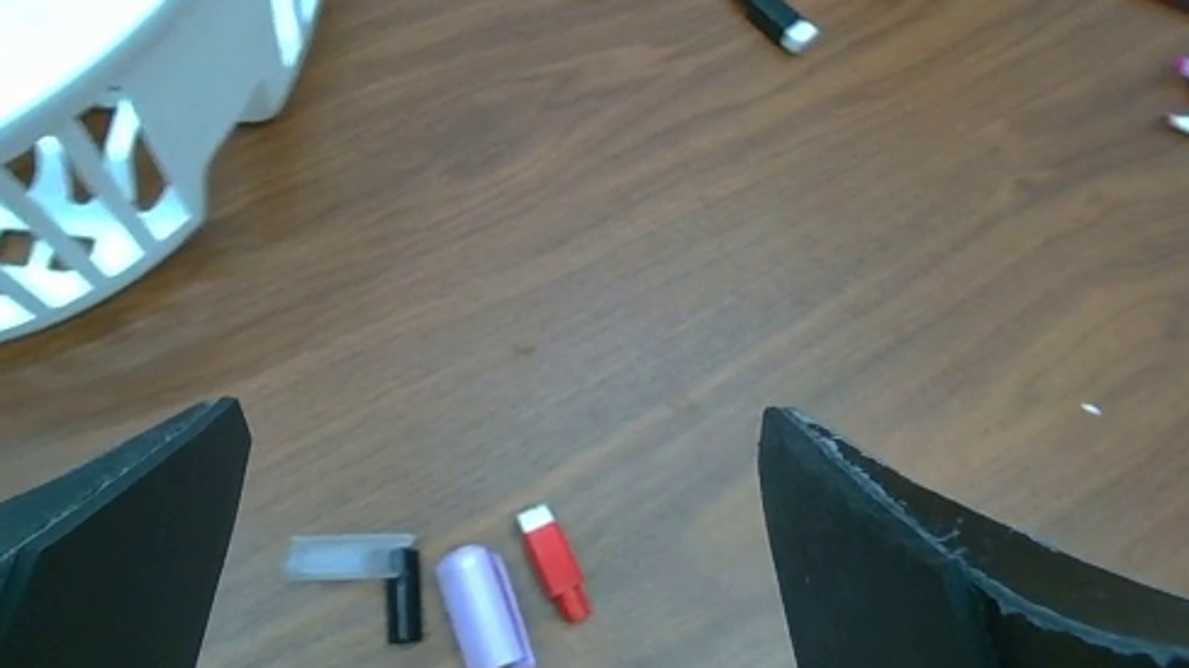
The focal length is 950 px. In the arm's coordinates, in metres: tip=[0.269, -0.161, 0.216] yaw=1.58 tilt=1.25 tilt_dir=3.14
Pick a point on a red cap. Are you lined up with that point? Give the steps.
Red cap: at (554, 564)
Going straight down, the gripper lands at: (495, 562)
Offset right in the picture ≈ 0.020 m
Offset up in the picture ≈ 0.001 m
Picture right, in the arm's axes = (cos(yaw), sin(yaw)) = (cos(1.58), sin(1.58)) = (-0.009, 1.000)
Picture up, in the arm's axes = (-sin(yaw), cos(yaw)) = (-1.000, -0.009)
Move = offset right · picture right + offset up · picture up = 0.020 · (-0.009, 1.000) + 0.001 · (-1.000, -0.009) = (-0.001, 0.020) m
Target = tip + move = (0.269, -0.161) + (-0.001, 0.020) = (0.268, -0.141) m
Length of the move = √((-0.001)² + 0.020²) = 0.02002 m
Lined up (within 0.02 m)? 0.02002 ≥ 0.02, so no
